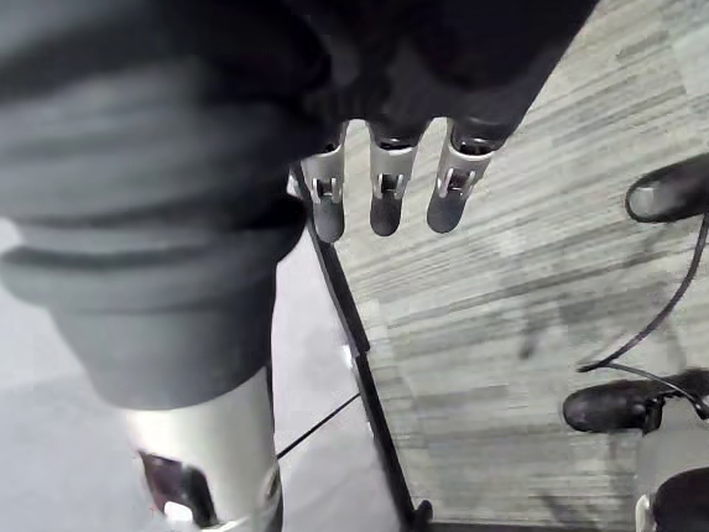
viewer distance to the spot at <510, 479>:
644 mm.
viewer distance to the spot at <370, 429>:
728 mm.
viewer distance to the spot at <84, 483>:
359 mm.
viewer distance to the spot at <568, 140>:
569 mm.
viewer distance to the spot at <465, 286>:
669 mm.
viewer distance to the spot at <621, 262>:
539 mm.
